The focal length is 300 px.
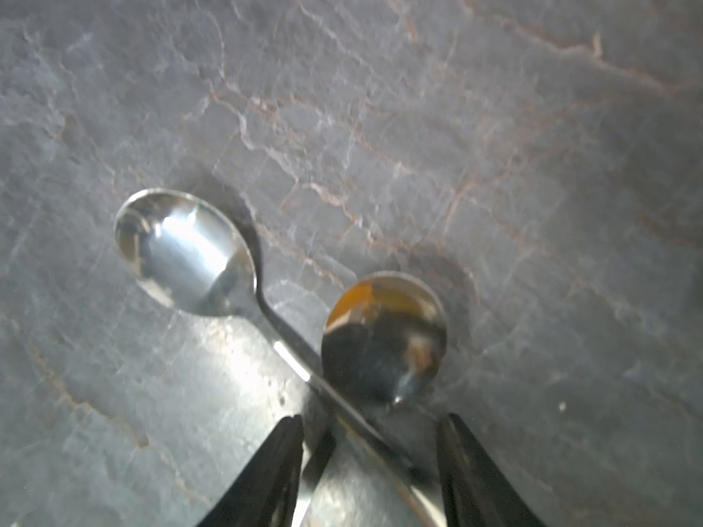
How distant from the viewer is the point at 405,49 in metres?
0.10

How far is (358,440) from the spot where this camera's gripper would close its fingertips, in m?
0.009

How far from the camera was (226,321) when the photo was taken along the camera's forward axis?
0.355 ft

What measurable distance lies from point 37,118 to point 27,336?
0.08m

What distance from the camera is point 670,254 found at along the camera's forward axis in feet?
0.28

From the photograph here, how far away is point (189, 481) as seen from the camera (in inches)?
4.35

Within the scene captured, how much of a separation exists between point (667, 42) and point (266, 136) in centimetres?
13.1

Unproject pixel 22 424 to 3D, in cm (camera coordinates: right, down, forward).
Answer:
(-12.7, 5.8, 12.2)

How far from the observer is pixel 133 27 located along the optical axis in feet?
0.38

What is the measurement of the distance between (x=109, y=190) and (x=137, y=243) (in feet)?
0.12

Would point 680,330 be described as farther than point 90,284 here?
No

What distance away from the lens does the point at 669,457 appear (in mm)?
84

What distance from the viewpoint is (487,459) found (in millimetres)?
72

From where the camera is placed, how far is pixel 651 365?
8.5 cm

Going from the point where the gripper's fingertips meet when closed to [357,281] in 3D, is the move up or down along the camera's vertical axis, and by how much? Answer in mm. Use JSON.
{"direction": "up", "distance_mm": 45}

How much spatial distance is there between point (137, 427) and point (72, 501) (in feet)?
0.13

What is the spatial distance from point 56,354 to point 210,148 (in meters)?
0.10

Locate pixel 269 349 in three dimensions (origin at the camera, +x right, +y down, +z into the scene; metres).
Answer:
(-0.028, 0.028, 0.106)

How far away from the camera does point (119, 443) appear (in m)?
0.12

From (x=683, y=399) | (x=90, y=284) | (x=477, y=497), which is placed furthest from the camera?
(x=90, y=284)

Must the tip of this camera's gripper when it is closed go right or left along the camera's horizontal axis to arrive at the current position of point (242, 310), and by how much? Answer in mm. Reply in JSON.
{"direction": "left", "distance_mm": 44}

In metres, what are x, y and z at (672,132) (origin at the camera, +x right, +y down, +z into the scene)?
(0.099, -0.038, 0.084)

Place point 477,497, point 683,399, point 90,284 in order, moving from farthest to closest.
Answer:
1. point 90,284
2. point 683,399
3. point 477,497

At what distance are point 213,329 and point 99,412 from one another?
2.15 inches

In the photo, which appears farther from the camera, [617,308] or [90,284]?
[90,284]

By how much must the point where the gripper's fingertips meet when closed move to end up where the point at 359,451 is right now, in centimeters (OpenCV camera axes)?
(-0.4, 0.9, 0.5)
